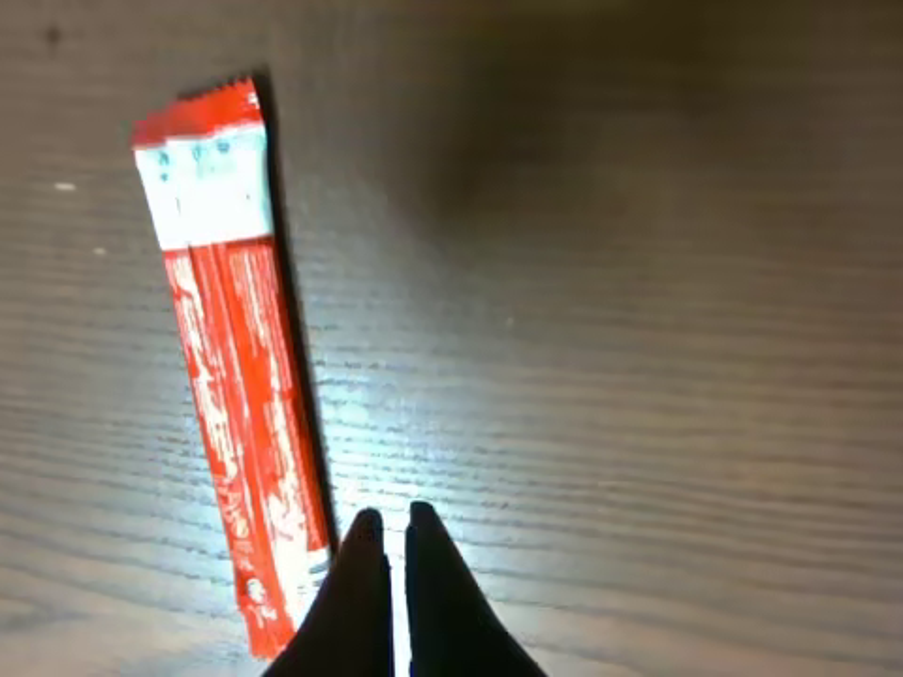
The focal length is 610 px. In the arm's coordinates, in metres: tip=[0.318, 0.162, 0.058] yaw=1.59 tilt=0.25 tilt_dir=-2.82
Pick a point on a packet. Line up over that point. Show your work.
Packet: at (234, 367)
Spot straight below the gripper: (402, 419)
Gap right in the picture ≈ -0.044 m
Gap up in the picture ≈ 0.014 m
Picture right, in the arm's axes = (cos(yaw), sin(yaw)) = (cos(1.59), sin(1.59)) = (-0.019, 1.000)
Picture up, in the arm's axes = (-sin(yaw), cos(yaw)) = (-1.000, -0.019)
Move = gap right × picture right + gap up × picture up = -0.044 × (-0.019, 1.000) + 0.014 × (-1.000, -0.019) = (-0.013, -0.044) m
Goal = tip + move = (0.318, 0.162) + (-0.013, -0.044) = (0.305, 0.118) m
Length of the move = √((-0.013)² + (-0.044)²) = 0.046 m
Lined up before the move (within 0.02 m)? 0.046 ≥ 0.02, so no
